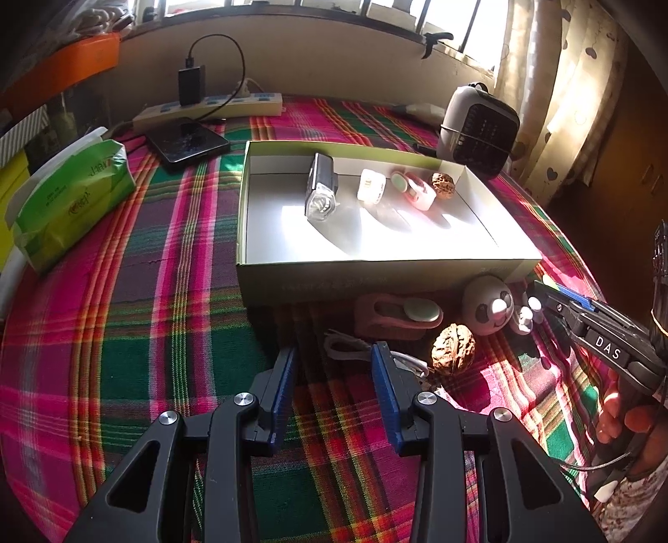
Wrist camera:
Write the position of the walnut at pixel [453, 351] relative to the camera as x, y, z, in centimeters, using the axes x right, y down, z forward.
(6.5, 3.6, 12.5)
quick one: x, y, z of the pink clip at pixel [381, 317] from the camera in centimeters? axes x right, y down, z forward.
(2.4, 1.7, 12.9)
